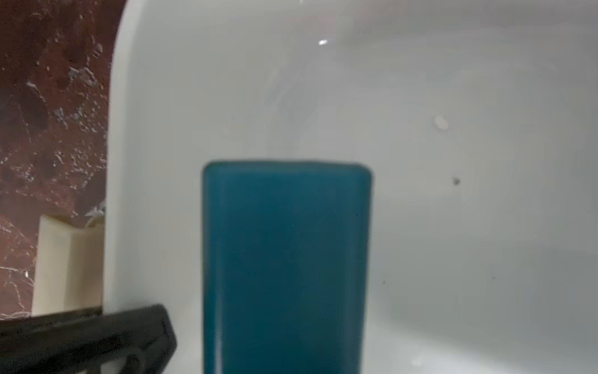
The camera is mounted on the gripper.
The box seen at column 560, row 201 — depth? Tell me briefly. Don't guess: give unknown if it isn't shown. Close to 0.124 metres.
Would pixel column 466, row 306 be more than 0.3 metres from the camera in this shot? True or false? False.
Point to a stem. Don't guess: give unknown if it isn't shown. unknown
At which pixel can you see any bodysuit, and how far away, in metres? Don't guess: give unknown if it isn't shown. unknown
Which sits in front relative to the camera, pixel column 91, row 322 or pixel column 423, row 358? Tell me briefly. pixel column 91, row 322
